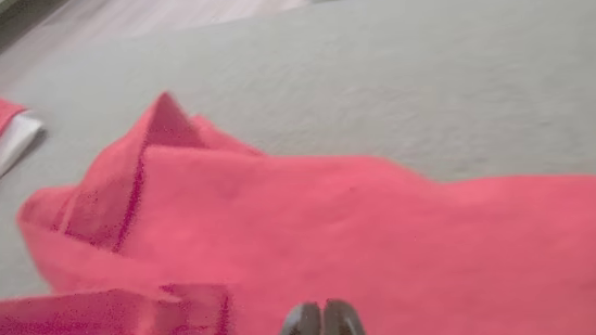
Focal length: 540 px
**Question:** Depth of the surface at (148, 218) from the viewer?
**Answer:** Approximately 18.1 cm.

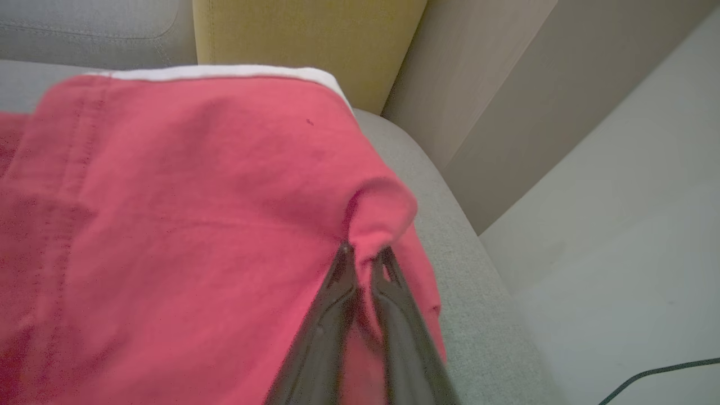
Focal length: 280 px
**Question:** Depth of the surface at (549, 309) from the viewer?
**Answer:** Approximately 49.8 cm.

